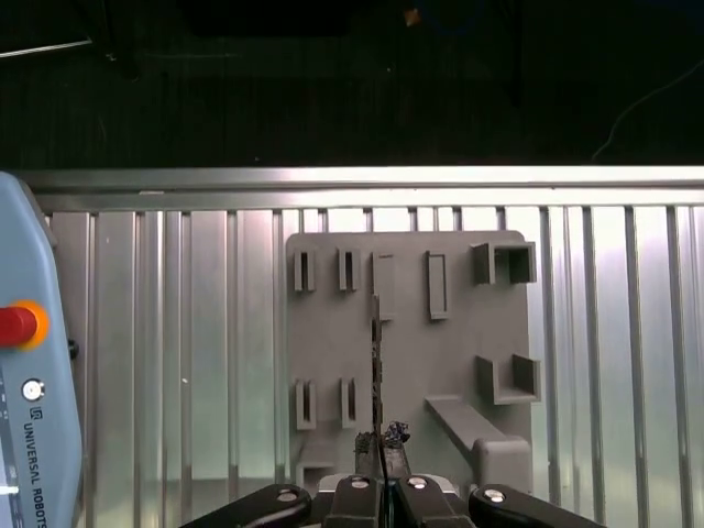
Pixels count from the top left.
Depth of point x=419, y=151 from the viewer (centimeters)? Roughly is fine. about 119 cm
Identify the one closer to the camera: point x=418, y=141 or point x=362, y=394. point x=362, y=394
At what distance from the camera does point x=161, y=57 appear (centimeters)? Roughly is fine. about 116 cm
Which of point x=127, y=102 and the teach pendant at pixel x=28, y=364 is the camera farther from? point x=127, y=102
